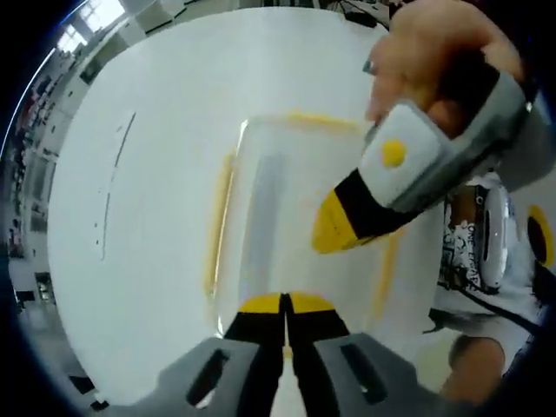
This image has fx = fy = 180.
### what is distance of point (174, 102) to the camera
Round it. Answer in a sentence.
It's about 24 cm away.

### Find the distance between point (131, 198) and point (281, 303). Round it. Tell me briefly.
Estimated: 28 cm.

### how far away is point (281, 303) from the camera in this shot
Round it. Tell me briefly.
Estimated at 9 cm.

### From where the camera sits, does point (246, 223) lie nearer than point (324, 227)? Write 1 for yes and 0 for no.
0

### Seen from the camera, which is farther off, point (131, 198) or point (340, 225)? Answer in a sentence.
Point (131, 198) is further.

### is point (413, 272) closer than 8.9 cm to the camera
Write 1 for yes and 0 for no.
0

